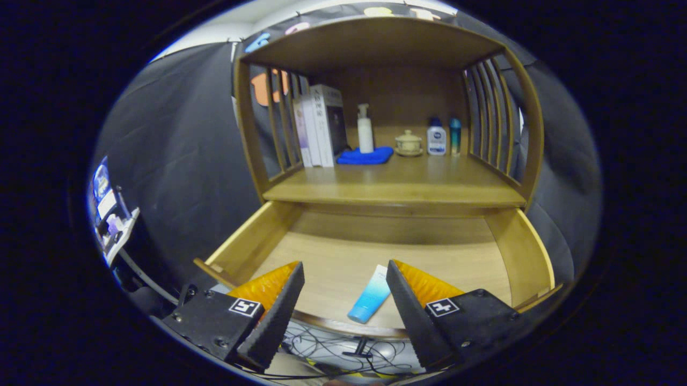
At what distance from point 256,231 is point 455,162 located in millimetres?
509

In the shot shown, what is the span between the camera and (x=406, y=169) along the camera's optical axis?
1.221 ft

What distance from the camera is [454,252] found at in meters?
0.25

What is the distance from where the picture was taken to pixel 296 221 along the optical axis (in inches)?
16.50

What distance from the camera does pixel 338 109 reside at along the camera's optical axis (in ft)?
1.51

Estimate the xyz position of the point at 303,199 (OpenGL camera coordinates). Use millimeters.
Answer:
(-79, -7, -297)

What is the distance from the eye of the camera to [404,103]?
0.44 metres

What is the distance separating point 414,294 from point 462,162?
1.492 feet

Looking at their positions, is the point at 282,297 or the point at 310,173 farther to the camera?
the point at 310,173

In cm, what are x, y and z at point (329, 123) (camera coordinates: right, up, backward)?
(-4.9, 21.0, -40.1)

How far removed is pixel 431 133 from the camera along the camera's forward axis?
0.44 metres

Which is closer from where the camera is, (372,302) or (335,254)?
(372,302)

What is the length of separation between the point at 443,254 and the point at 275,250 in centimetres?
33.0

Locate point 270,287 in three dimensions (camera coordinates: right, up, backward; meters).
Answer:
(-0.052, -0.070, -0.090)

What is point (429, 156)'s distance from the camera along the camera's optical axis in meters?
0.46

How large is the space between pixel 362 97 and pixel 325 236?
1.571 feet

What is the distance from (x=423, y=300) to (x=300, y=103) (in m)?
0.48

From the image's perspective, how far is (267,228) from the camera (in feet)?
1.02

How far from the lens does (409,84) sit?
399 millimetres

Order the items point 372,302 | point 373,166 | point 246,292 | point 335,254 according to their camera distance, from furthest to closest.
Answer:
point 373,166, point 335,254, point 372,302, point 246,292

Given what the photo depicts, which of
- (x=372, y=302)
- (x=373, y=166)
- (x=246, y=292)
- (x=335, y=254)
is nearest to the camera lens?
(x=246, y=292)

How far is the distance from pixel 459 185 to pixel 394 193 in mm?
137

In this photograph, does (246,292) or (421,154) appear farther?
(421,154)
